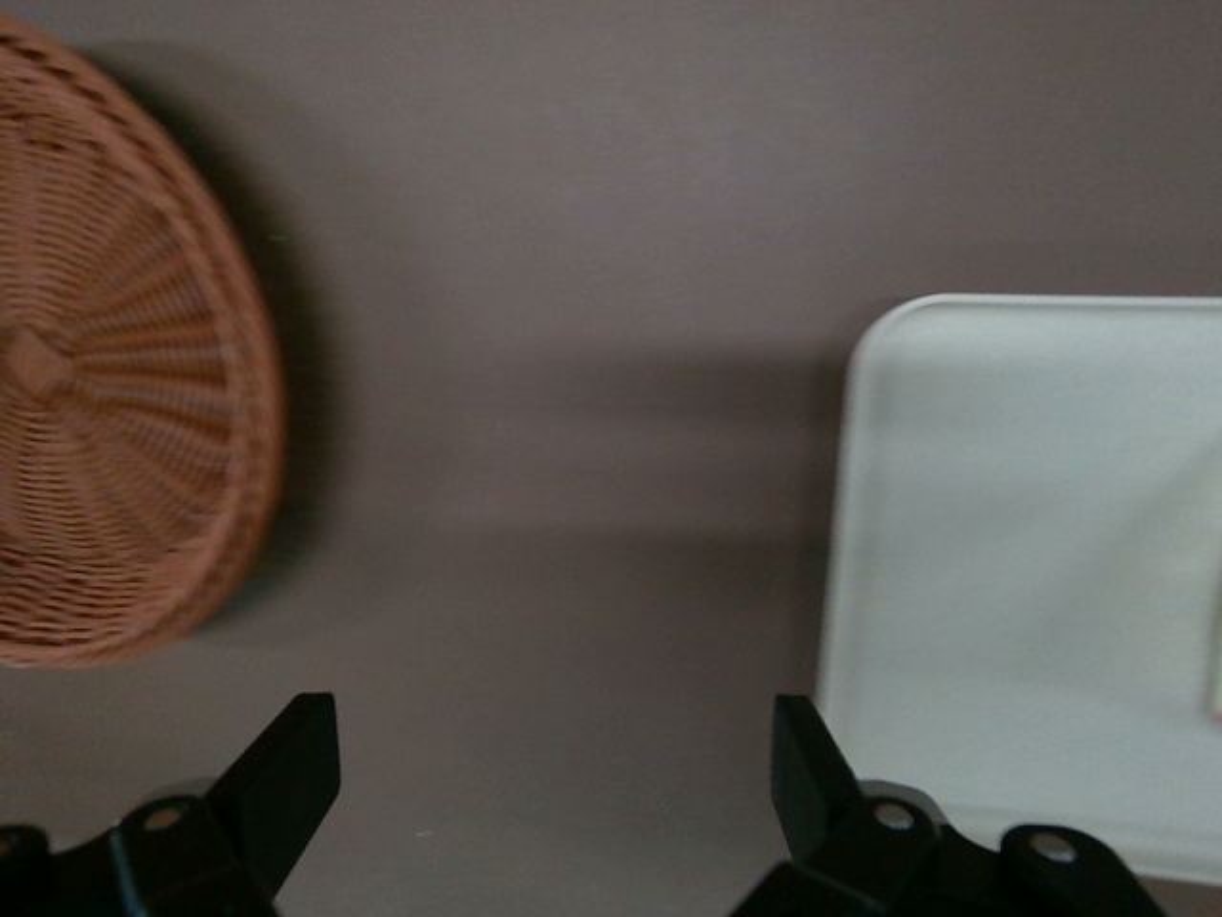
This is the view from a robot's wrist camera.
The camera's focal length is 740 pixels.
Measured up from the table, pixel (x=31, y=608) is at 3.9cm.
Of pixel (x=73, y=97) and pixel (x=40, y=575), pixel (x=40, y=575) is lower.
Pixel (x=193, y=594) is 5.2cm above the table.
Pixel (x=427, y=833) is 0.0cm above the table.
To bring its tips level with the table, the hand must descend 18.7cm.
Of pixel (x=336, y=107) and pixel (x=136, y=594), pixel (x=336, y=107) is lower.
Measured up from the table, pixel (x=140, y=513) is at 1.5cm.
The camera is 32.5cm above the table.
